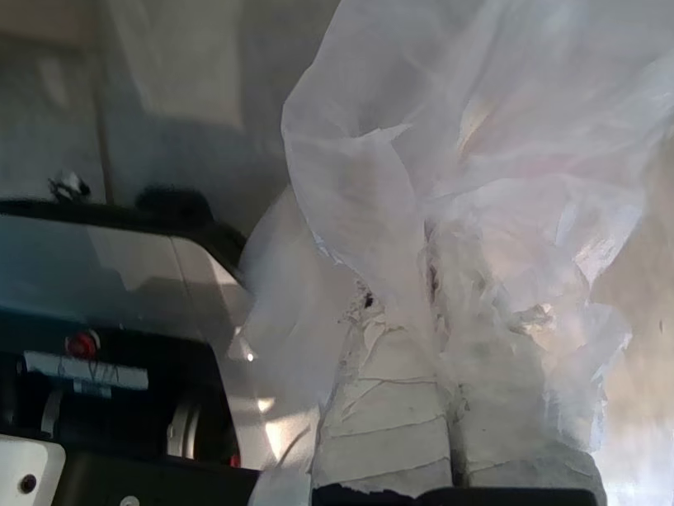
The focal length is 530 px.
**I want to know how far point column 35, row 176 is from the camera.**
79.4 cm

**Is point column 104, row 147 in excess of 100 cm from the lens?**
No

**What is the distance between the camera and point column 210, row 285?**
50.1 cm

**Which of point column 248, row 356 and point column 628, row 380 is at the front, depth-wise?**
Point column 248, row 356

**Could you check if point column 2, row 63 is closer to the camera than 30 cm?**
No

